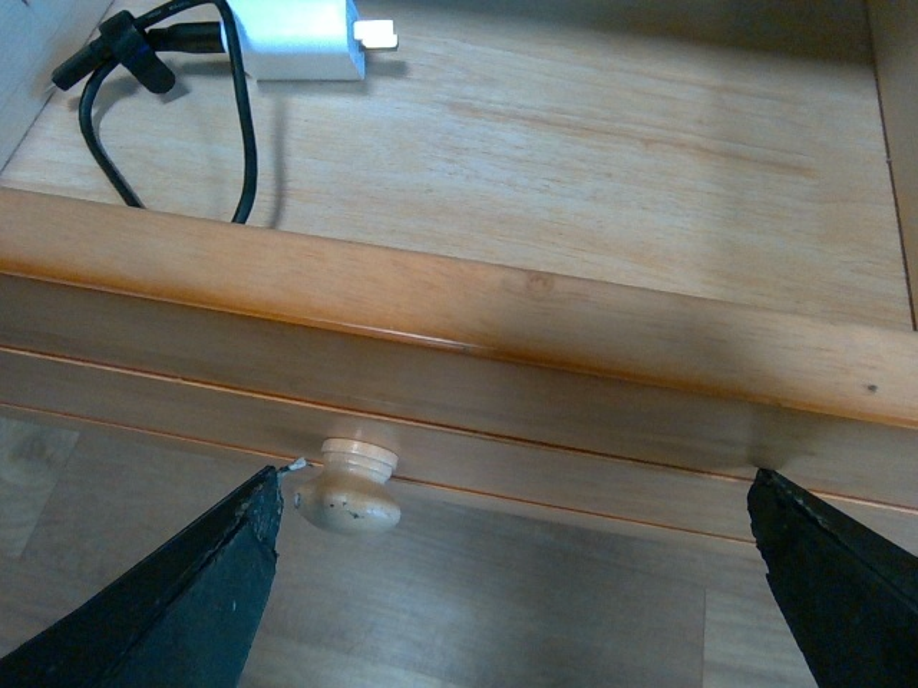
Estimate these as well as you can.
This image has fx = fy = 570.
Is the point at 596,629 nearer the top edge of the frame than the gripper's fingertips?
no
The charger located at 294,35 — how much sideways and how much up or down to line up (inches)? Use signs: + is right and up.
(-2.5, 2.6)
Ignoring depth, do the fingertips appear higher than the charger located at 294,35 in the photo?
no
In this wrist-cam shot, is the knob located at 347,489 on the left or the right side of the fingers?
left
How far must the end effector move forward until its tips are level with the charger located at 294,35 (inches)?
5.6
